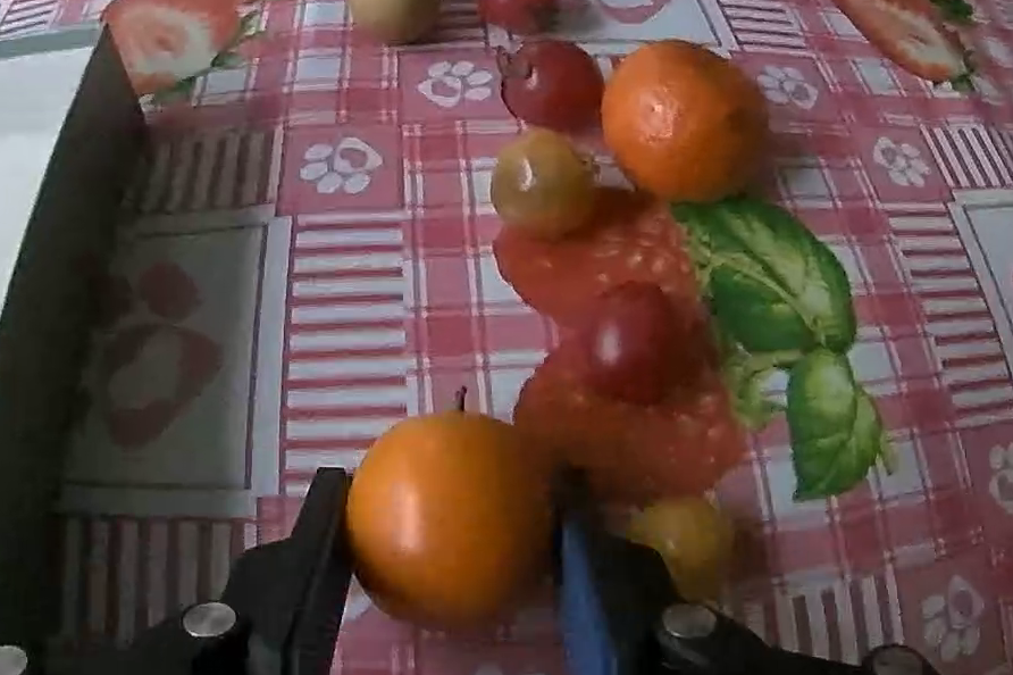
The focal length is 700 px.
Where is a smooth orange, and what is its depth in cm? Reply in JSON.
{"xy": [450, 517], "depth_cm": 9.7}
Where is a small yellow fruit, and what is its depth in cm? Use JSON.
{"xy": [684, 535], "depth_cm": 11.0}
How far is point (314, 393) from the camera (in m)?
0.140
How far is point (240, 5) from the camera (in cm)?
20.2
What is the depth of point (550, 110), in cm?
16.2
